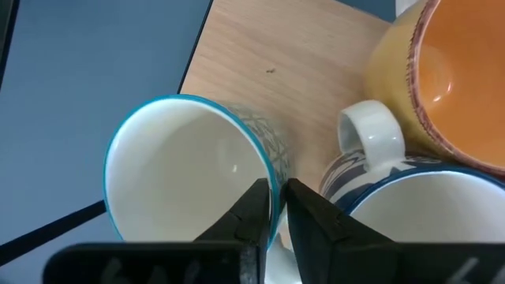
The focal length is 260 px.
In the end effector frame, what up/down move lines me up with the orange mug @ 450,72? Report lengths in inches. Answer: Up by 1.7 inches.
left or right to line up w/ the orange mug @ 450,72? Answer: Right.
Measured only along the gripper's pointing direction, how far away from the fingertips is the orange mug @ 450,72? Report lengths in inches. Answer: Approximately 3.6 inches.
